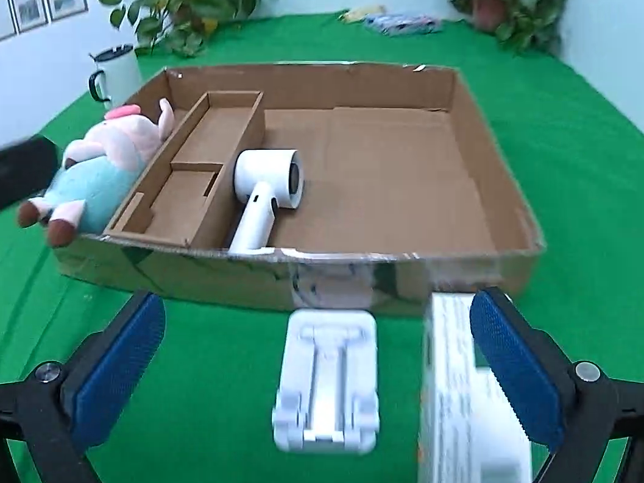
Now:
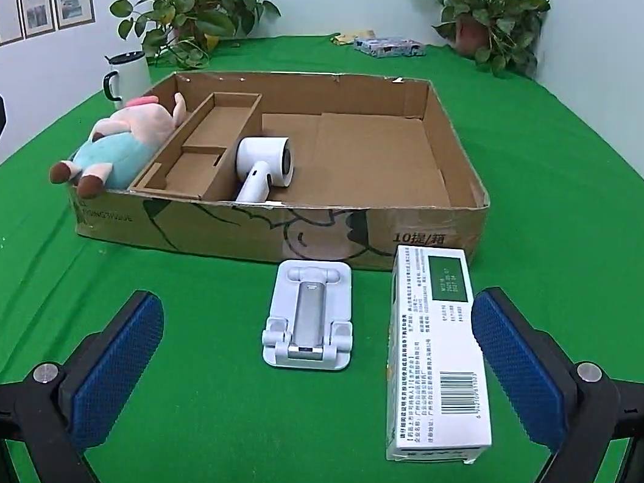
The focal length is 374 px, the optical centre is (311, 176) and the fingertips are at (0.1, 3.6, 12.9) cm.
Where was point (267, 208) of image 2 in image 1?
[271, 260]
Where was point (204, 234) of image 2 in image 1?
[198, 281]
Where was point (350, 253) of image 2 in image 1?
[374, 302]
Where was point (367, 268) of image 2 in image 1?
[393, 315]
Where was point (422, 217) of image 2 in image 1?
[463, 265]
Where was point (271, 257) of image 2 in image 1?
[280, 306]
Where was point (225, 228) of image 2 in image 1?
[222, 277]
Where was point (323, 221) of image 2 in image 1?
[342, 273]
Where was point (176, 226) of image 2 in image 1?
[165, 273]
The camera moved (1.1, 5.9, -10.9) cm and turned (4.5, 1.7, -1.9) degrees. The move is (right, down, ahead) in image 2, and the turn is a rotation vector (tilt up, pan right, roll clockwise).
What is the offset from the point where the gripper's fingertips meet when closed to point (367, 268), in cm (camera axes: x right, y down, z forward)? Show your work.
Same point in image 1: (393, 315)
Lens distortion: too large to triangulate
Depth by eye ≈ 35.4 cm
Right of the camera ≈ 5.4 cm
Down from the camera ≈ 9.0 cm
Offset = (right, down, depth) − fingertips = (5.4, 9.0, 35.4) − (0.1, 3.6, 12.9) = (5.3, 5.4, 22.5) cm
Between the fingers? no
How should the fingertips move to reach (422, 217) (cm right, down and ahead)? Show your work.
Same point in image 1: (463, 265)
Lens distortion: too large to triangulate
Depth by eye ≈ 32.3 cm
Right of the camera ≈ 9.9 cm
Down from the camera ≈ 3.7 cm
Offset = (right, down, depth) − fingertips = (9.9, 3.7, 32.3) − (0.1, 3.6, 12.9) = (9.8, 0.1, 19.4) cm
Between the fingers? no
